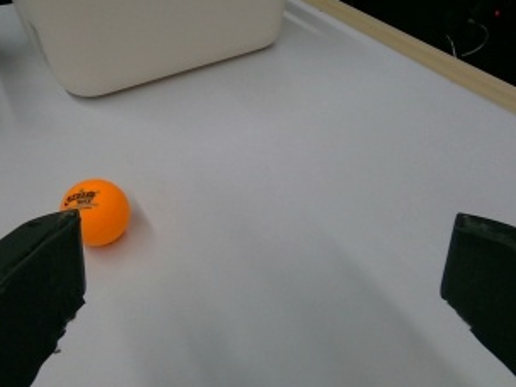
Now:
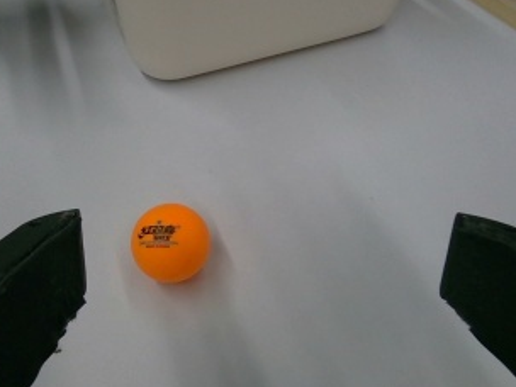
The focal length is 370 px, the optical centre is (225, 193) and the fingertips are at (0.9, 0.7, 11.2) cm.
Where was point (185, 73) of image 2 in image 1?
[106, 89]
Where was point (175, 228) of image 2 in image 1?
[95, 193]
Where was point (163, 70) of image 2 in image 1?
[85, 87]
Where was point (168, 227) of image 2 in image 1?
[89, 192]
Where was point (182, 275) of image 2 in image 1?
[106, 236]
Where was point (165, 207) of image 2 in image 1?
[87, 181]
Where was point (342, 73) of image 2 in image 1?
[242, 82]
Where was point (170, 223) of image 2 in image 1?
[91, 189]
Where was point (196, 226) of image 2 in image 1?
[114, 193]
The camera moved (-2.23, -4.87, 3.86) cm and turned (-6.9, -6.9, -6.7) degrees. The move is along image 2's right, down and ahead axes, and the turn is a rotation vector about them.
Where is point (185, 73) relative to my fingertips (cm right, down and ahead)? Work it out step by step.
In image 1: (106, 89)
Lens distortion: small
With the camera's turn undone = (106, 89) rotated by (6.9, 6.9, 6.7) degrees = (165, 32)
Disparity in y = 32 − 73 = -41 px
Pixels from centre = 32 − 193 = -161 px
Depth = (focal length × move down − pixels from centre × move ahead) / disparity = (370 × (-4.87) − (-161) × 3.86) / (-41) = (-1801.9 − (-621.46)) / (-41) = -1180.44 / (-41) = 28.8 cm
Right of the camera = (x − centre x) × depth / focal length = (185 − 225) × 28.8 / 370 = -3.1 cm
Down from the camera = (y − centre y) × depth / focal length = (73 − 193) × 28.8 / 370 = -9.3 cm
Offset = (right, down, depth) − fingertips = (-3.1, -9.3, 28.8) − (0.9, 0.7, 11.2) = (-4.0, -10.0, 17.6) cm
Between the fingers? no
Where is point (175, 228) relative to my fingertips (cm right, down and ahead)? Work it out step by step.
In image 1: (95, 193)
Lens distortion: small
With the camera's turn undone = (95, 193) rotated by (6.9, 6.9, 6.7) degrees = (146, 137)
Disparity in y = 137 − 228 = -91 px
Pixels from centre = 137 − 193 = -56 px
Depth = (focal length × move down − pixels from centre × move ahead) / disparity = (370 × (-4.87) − (-56) × 3.86) / (-91) = (-1801.9 − (-216.16)) / (-91) = -1585.74 / (-91) = 17.4 cm
Right of the camera = (x − centre x) × depth / focal length = (175 − 225) × 17.4 / 370 = -2.4 cm
Down from the camera = (y − centre y) × depth / focal length = (228 − 193) × 17.4 / 370 = 1.6 cm
Offset = (right, down, depth) − fingertips = (-2.4, 1.6, 17.4) − (0.9, 0.7, 11.2) = (-3.3, 0.9, 6.2) cm
Between the fingers? no
